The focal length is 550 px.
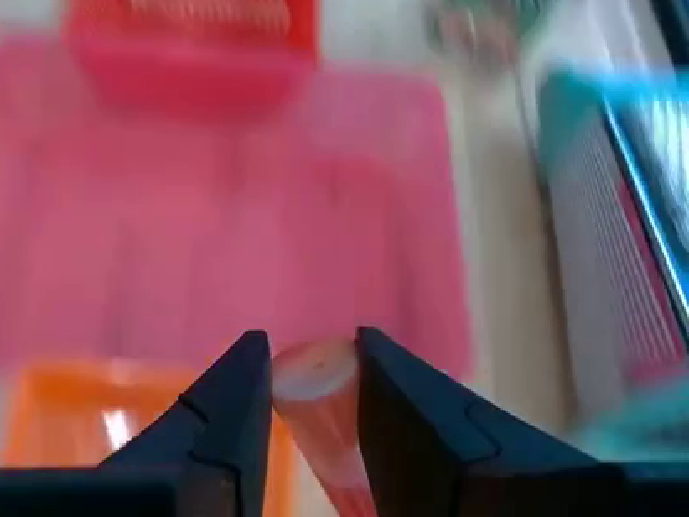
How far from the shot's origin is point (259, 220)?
0.331 meters

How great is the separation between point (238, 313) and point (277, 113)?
0.129 m

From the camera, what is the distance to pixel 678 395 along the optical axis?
0.743 feet

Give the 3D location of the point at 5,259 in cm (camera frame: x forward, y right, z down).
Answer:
(28.4, -19.1, 0.0)

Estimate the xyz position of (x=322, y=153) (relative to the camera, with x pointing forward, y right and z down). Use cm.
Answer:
(36.2, -1.6, -6.9)

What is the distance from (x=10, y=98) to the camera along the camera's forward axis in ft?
0.923

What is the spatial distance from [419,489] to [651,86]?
12.87 inches

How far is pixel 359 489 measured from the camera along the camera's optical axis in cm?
10.5

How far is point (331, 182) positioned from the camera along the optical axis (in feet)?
1.164

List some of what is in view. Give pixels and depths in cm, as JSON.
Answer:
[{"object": "red basket", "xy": [190, 14], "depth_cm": 39.1}, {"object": "little red tube", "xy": [324, 407], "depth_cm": 9.7}, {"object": "big pink tray", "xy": [190, 219], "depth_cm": 32.1}, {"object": "orange tray", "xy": [98, 417], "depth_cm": 22.1}]

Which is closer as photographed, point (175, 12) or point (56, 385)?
point (56, 385)

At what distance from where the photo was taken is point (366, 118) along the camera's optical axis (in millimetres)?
341

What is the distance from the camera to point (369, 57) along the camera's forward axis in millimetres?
414

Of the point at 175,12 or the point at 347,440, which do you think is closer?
the point at 347,440

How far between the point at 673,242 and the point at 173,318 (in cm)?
24.4

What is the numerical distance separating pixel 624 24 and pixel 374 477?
51.7 centimetres

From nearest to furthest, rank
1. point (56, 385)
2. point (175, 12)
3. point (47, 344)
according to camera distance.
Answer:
point (56, 385) < point (47, 344) < point (175, 12)

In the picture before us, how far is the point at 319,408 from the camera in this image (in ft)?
0.317
